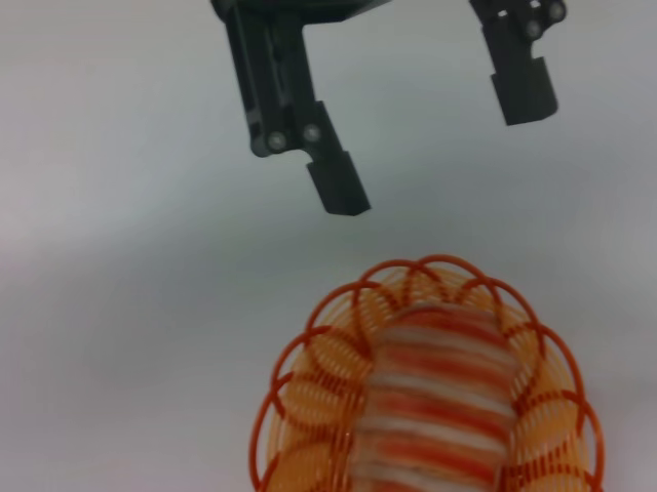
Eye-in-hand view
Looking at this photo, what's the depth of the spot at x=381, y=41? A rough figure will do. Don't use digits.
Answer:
Thirty-eight centimetres
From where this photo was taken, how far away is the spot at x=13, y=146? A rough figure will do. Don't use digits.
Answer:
Thirty-five centimetres
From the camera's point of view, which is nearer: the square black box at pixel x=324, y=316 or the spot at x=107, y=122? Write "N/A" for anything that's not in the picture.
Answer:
N/A
